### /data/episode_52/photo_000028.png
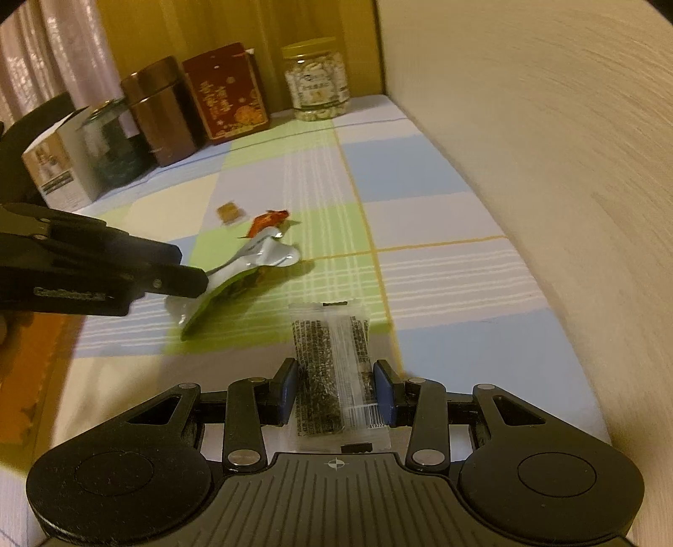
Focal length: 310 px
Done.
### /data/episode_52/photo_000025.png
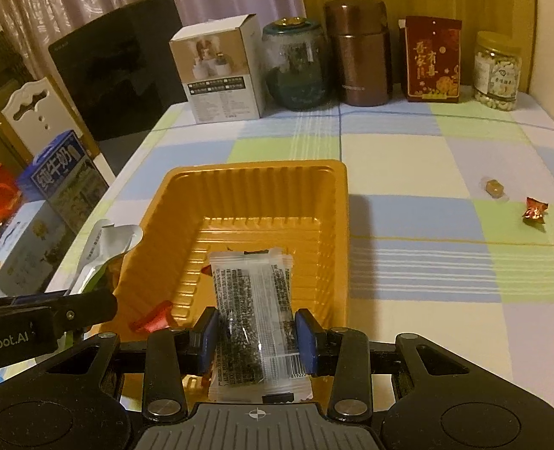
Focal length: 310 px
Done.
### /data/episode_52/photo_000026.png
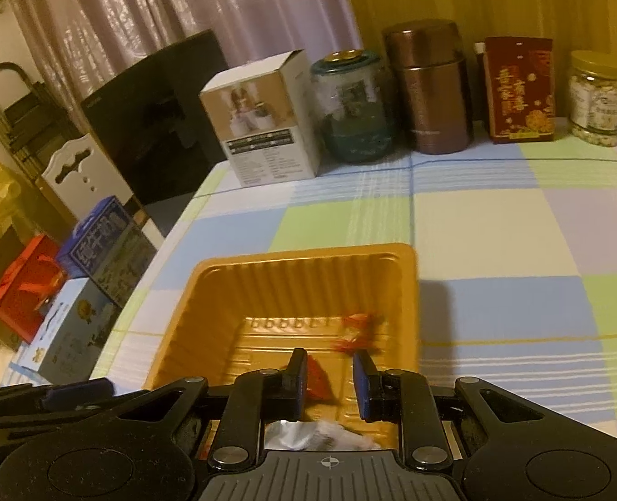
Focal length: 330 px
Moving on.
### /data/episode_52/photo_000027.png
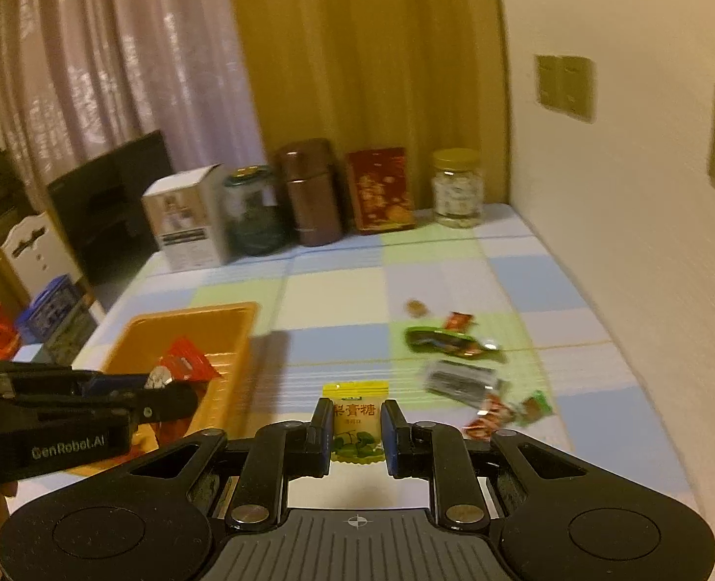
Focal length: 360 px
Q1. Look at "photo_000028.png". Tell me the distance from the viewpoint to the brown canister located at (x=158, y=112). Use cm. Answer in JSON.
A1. {"result_cm": 41.2}

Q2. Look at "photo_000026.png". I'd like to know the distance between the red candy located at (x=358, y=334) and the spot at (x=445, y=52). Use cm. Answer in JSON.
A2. {"result_cm": 37.7}

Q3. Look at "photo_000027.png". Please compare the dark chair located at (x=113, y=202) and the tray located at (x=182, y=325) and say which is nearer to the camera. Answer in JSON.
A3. {"result": "tray"}

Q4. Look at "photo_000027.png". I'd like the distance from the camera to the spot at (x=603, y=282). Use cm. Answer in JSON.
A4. {"result_cm": 41.7}

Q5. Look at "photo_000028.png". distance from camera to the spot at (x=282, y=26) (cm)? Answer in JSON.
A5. {"result_cm": 40.8}

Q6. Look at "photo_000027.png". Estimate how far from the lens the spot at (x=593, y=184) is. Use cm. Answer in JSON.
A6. {"result_cm": 40.8}

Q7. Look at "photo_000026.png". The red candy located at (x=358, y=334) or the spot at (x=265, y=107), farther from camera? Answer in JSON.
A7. {"result": "spot at (x=265, y=107)"}

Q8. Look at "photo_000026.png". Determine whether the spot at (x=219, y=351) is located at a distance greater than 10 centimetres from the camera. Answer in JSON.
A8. {"result": true}

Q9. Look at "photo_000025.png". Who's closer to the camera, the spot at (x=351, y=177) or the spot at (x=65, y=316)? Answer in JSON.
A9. {"result": "spot at (x=65, y=316)"}

